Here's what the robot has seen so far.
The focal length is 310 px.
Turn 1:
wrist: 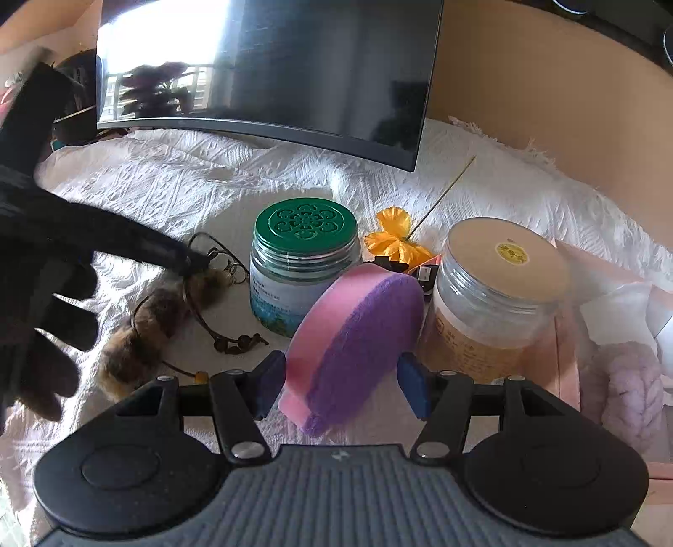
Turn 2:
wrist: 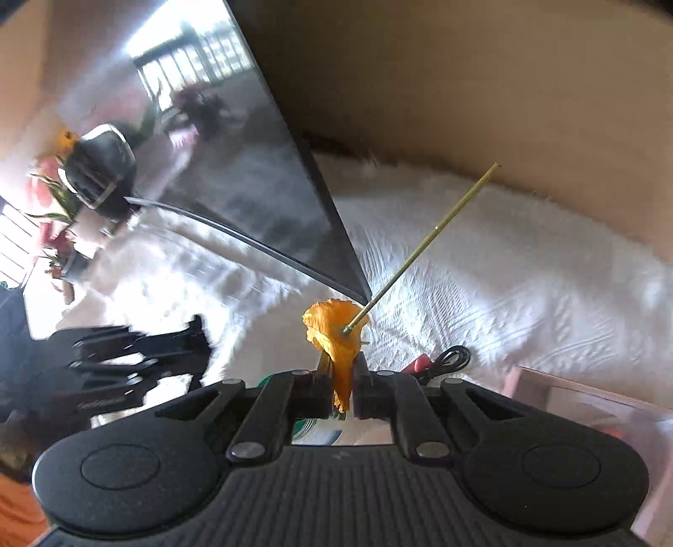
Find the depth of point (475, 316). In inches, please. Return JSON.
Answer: {"value_in": 11.4}
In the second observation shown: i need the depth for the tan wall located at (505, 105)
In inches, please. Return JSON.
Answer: {"value_in": 6.9}
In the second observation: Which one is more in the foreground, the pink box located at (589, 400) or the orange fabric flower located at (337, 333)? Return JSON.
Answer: {"value": "orange fabric flower"}
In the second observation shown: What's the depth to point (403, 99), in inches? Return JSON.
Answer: {"value_in": 8.8}
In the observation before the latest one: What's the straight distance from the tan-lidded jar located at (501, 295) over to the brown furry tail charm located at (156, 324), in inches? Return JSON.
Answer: {"value_in": 8.2}
